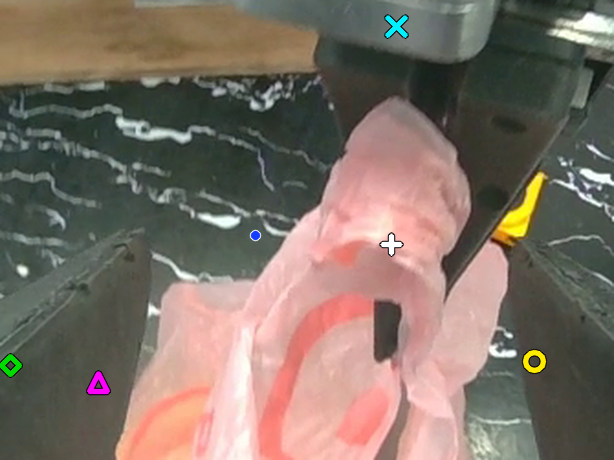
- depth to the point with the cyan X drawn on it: 4.5 inches
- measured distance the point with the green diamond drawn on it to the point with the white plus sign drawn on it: 2.9 inches
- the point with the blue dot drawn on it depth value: 20.1 inches
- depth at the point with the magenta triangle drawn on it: 4.9 inches
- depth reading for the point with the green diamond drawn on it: 3.6 inches
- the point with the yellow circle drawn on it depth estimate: 5.3 inches
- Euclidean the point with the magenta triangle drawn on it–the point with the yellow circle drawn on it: 2.8 inches
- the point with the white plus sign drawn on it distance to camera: 5.7 inches
